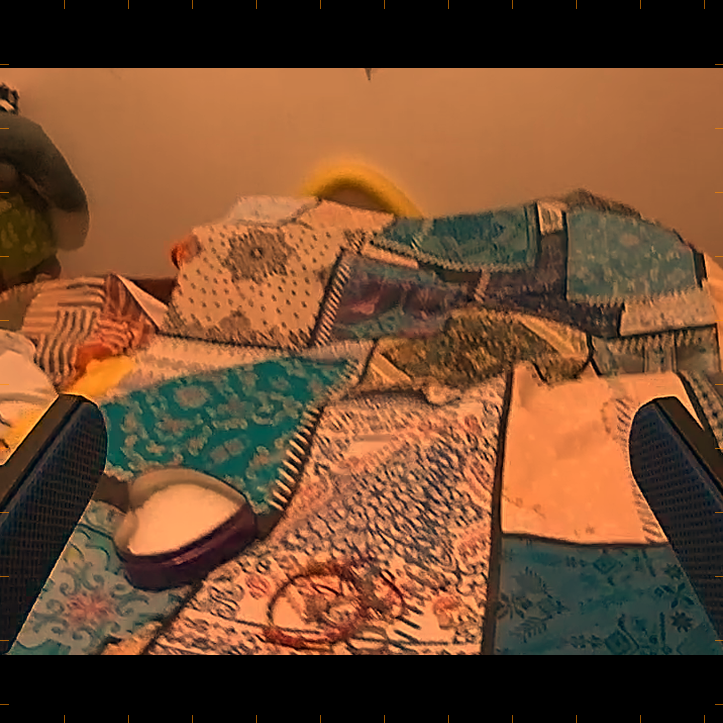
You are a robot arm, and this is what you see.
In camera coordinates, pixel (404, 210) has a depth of 166 cm.
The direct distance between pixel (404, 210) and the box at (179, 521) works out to 136 cm.
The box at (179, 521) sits 43 cm from the camera.
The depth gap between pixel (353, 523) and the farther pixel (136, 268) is 155 cm.
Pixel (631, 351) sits 70 cm from the camera.
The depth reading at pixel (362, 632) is 32 cm.
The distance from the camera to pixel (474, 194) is 164 cm.
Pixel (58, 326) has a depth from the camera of 121 cm.
